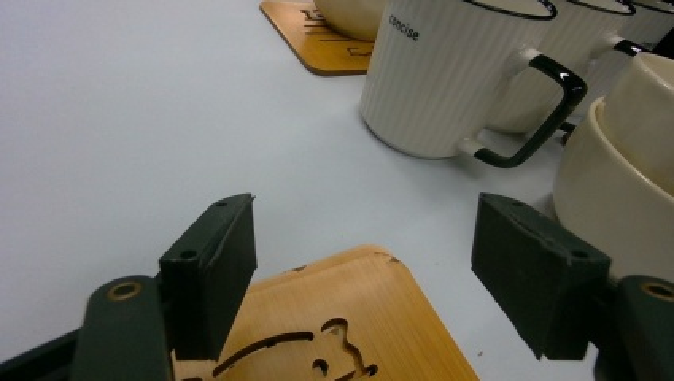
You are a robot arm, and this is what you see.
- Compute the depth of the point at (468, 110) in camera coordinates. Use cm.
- 19.7 cm
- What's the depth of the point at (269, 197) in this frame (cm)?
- 18.0 cm
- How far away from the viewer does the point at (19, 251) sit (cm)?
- 13.5 cm
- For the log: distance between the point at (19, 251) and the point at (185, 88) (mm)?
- 134 mm
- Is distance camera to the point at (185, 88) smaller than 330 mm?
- yes
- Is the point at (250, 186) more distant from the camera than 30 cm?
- no
